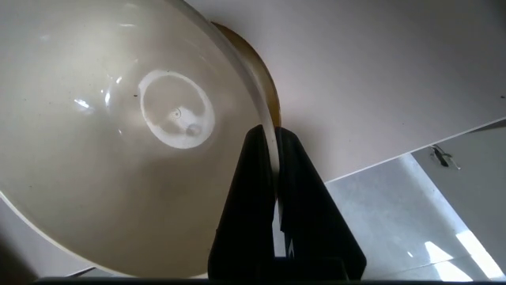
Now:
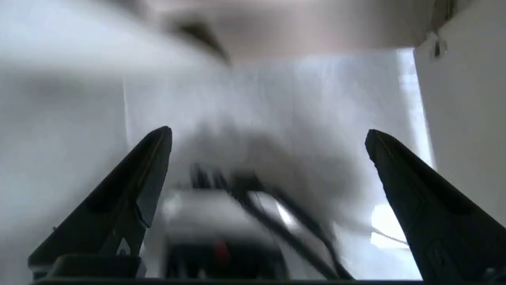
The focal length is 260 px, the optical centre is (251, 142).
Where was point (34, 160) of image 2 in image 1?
out of view
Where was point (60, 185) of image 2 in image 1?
out of view
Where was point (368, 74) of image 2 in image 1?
[365, 173]
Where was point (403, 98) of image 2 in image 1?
[419, 189]
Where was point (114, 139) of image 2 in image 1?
out of view
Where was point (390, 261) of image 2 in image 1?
out of view
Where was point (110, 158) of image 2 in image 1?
out of view
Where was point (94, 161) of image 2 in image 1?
out of view
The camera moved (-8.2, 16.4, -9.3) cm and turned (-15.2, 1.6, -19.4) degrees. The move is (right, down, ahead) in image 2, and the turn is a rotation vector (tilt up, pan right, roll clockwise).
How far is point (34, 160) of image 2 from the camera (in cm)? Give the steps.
In image 1: out of view, so can't triangulate
Depth by eye ~ 61.0 cm
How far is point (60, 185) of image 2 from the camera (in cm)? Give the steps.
In image 1: out of view, so can't triangulate
Depth by eye ~ 67.4 cm
